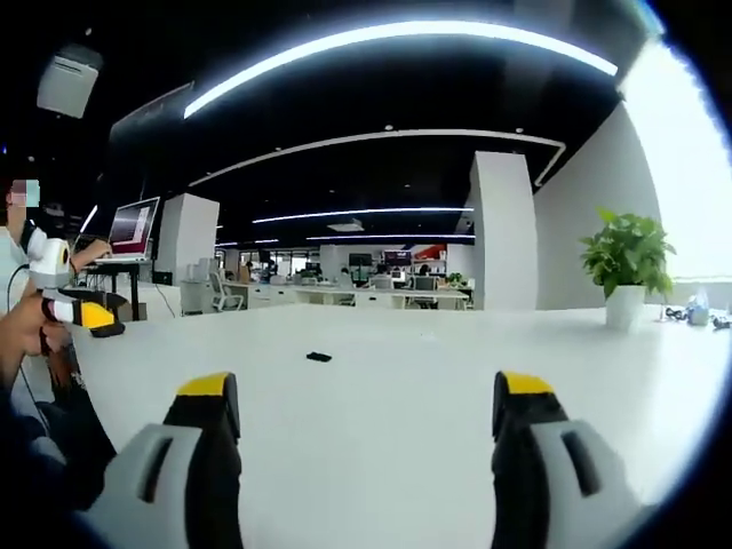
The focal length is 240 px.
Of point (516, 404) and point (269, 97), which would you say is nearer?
point (516, 404)

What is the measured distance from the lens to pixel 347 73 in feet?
5.260

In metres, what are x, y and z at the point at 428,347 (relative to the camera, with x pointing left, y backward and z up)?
(-0.132, -0.470, -0.158)

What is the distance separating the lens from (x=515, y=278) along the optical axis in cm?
219.5

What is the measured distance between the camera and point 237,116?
6.739 ft

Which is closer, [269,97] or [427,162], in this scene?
[269,97]

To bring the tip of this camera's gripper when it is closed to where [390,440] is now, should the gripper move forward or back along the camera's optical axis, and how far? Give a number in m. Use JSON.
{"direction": "forward", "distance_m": 0.041}

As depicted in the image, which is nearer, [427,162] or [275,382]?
[275,382]

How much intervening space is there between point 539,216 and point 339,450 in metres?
4.146

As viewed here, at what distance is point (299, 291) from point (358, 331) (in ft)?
7.741

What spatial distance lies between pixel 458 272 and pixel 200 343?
475.5cm

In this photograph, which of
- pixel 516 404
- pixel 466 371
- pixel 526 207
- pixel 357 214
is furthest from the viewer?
pixel 357 214

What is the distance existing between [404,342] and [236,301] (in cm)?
325.0

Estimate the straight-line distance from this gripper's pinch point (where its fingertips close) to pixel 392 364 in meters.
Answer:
0.270

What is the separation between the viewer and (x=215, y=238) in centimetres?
475.0

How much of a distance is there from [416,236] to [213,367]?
4.676 metres

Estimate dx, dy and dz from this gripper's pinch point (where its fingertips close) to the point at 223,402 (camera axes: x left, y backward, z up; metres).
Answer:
(0.068, 0.055, 0.003)

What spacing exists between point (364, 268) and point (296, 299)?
1.994m

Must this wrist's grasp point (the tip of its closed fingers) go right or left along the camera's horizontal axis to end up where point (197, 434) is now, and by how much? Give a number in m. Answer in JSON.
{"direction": "left", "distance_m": 0.066}

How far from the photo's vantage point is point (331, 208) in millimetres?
4701

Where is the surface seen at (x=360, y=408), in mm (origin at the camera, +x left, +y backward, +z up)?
(4, -227, -148)

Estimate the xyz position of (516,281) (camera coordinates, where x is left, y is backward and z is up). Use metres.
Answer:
(-1.617, -2.189, -0.115)

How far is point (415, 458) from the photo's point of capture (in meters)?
0.142

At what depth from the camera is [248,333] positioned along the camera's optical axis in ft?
1.728

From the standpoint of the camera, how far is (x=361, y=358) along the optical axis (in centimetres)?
40.5

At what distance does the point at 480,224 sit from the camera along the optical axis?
2465 mm

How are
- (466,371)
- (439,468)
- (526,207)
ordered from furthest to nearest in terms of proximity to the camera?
1. (526,207)
2. (466,371)
3. (439,468)
